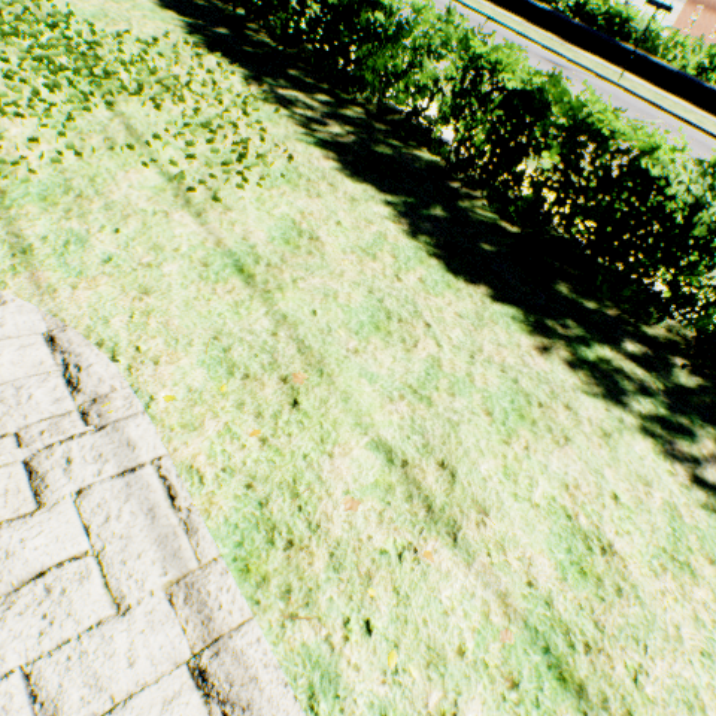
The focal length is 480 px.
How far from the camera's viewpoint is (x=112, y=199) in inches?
195

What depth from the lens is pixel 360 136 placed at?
24.6 ft

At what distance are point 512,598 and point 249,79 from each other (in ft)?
27.6

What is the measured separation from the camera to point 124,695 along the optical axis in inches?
92.0

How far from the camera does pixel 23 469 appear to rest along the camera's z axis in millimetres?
2965

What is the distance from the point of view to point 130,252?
4.46 m

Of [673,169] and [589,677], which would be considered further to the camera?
[673,169]

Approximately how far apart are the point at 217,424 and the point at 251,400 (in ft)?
1.01

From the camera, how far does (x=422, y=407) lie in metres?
3.90

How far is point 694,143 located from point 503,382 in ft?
44.5

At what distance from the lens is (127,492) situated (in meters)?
2.98

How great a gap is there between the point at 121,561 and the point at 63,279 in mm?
2445

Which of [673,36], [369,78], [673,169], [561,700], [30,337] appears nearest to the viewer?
[561,700]

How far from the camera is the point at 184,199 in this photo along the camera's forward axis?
523cm

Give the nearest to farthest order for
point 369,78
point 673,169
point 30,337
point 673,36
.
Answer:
point 30,337
point 673,169
point 369,78
point 673,36

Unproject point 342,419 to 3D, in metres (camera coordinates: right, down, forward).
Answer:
(-0.10, 0.47, 3.66)

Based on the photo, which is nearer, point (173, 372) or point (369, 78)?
point (173, 372)

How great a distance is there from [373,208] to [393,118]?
325cm

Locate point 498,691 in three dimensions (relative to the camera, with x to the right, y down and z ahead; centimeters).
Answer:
(79, 184, 260)

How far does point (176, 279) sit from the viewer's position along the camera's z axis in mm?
4344

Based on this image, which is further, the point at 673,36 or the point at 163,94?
the point at 673,36

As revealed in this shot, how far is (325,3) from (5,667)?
927 centimetres

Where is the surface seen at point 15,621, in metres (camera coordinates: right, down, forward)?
(-1.62, 1.25, 2.46)
